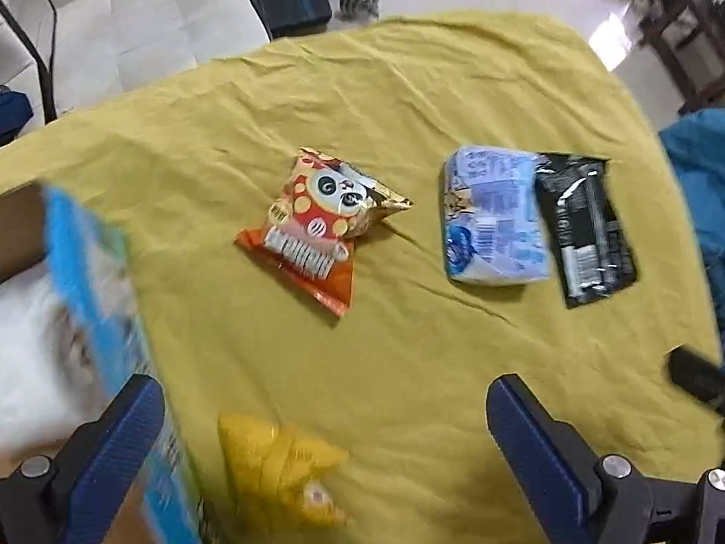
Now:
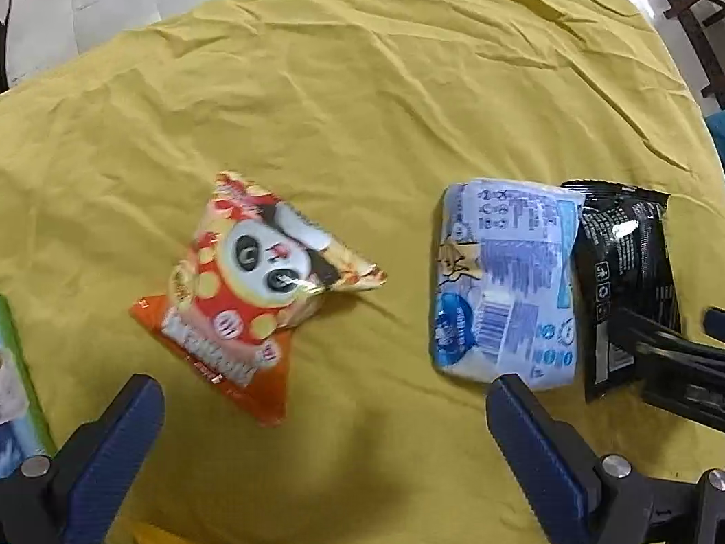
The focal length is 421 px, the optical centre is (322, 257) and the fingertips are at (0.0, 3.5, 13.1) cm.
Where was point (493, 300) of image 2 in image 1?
[484, 223]
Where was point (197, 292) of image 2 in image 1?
[294, 210]
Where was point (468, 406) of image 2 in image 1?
[475, 308]
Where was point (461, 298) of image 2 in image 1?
[462, 227]
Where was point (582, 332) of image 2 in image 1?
[553, 255]
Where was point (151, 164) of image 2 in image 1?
[249, 142]
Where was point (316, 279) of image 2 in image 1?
[371, 199]
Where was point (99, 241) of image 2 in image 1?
[210, 193]
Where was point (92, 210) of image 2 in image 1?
[206, 171]
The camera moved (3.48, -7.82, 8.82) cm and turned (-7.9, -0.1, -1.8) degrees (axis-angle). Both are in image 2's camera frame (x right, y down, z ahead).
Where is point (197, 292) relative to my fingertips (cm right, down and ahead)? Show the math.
Match in image 1: (294, 210)
Lens distortion: small
Corrected for the turn = (294, 210) rotated by (7.9, 0.1, 1.8) degrees = (296, 149)
Parallax in y = 149 - 292 = -143 px
Pixels from centre = 149 - 257 = -108 px
Depth = (focal length · move down - pixels from centre · move ahead) / parallax = (421 · (-7.82) - (-108) · 8.82) / (-143) = (-3292.22 - (-952.56)) / (-143) = -2339.66 / (-143) = 16.4 cm
Right of the camera = (x - centre x) · depth / focal length = (197 - 322) · 16.4 / 421 = -4.9 cm
Down from the camera = (y - centre y) · depth / focal length = (292 - 257) · 16.4 / 421 = 1.4 cm
From the fingertips = (right, down, depth) - fingertips = (-4.9, 1.4, 16.4) - (0.0, 3.5, 13.1) = (-4.9, -2.1, 3.3) cm
Between the fingers? no
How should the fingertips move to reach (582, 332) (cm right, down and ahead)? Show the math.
Match in image 1: (553, 255)
Lens distortion: too large to triangulate
Depth ≈ 20.4 cm
Right of the camera ≈ 14.8 cm
Down from the camera ≈ 4.2 cm
From the fingertips = (right, down, depth) - fingertips = (14.8, 4.2, 20.4) - (0.0, 3.5, 13.1) = (14.8, 0.7, 7.3) cm
Between the fingers? no
